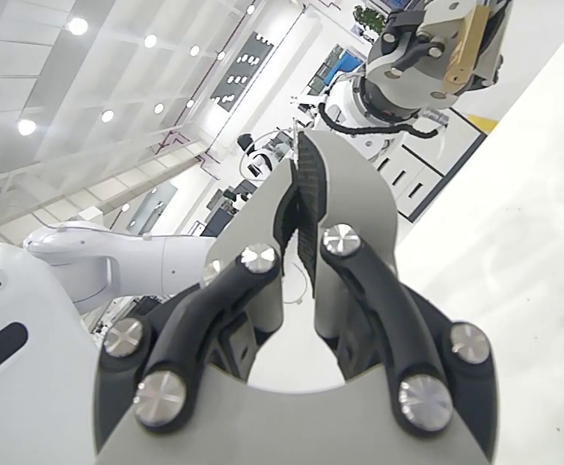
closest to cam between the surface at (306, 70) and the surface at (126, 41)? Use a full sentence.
Looking at the surface at (306, 70) and the surface at (126, 41), what sits nearer the lens is the surface at (126, 41).
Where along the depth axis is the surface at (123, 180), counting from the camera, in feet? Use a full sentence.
Measured from the camera, the surface at (123, 180) is 21.6 ft away.
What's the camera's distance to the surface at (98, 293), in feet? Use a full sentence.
The surface at (98, 293) is at a depth of 1.8 ft.
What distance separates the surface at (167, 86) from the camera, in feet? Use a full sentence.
Seen from the camera, the surface at (167, 86) lies at a depth of 19.7 ft.
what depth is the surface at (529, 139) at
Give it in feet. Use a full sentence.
The camera is separated from the surface at (529, 139) by 1.8 ft.
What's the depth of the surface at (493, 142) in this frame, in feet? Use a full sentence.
The distance from the camera to the surface at (493, 142) is 2.1 ft.
